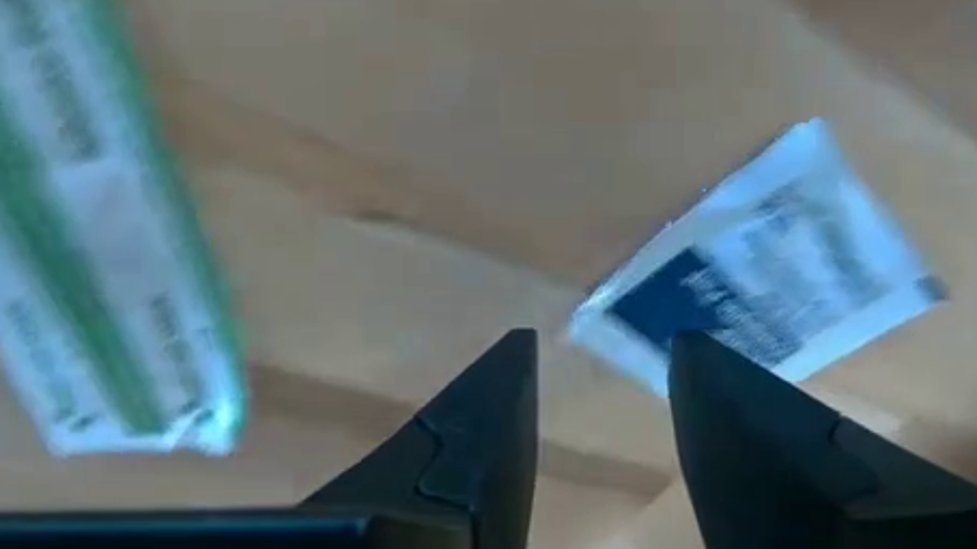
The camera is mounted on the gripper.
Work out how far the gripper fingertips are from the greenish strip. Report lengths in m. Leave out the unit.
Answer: 0.088
